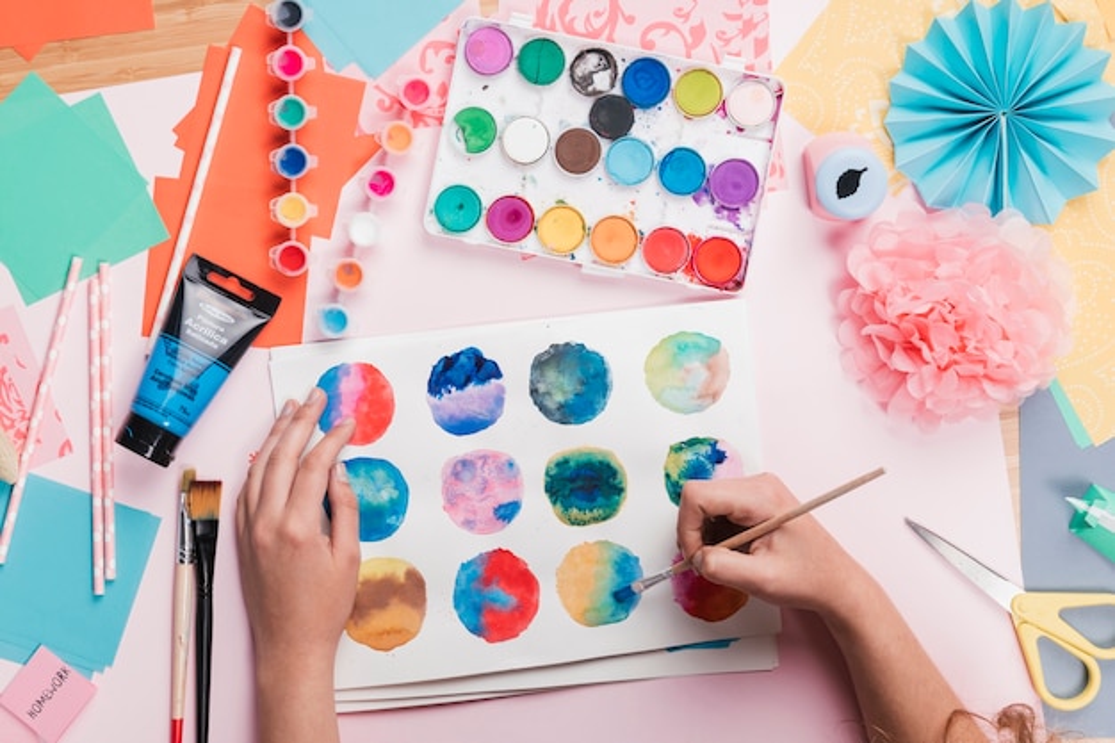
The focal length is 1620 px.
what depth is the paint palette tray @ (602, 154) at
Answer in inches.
Roughly 39.4 inches.
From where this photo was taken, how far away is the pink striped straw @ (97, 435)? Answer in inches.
Its depth is about 39.4 inches.
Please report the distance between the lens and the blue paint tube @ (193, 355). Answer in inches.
Roughly 39.0 inches from the viewpoint.
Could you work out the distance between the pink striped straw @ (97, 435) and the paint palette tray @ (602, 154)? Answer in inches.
I'd say 14.1 inches.
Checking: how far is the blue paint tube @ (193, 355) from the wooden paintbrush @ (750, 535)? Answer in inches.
Looks like 14.0 inches.
